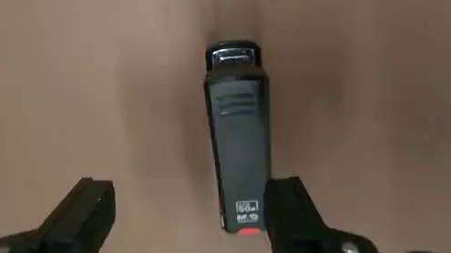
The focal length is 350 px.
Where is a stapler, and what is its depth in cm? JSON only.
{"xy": [238, 130], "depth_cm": 19.0}
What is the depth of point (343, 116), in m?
0.260
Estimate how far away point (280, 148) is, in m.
0.266
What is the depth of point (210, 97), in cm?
18.6
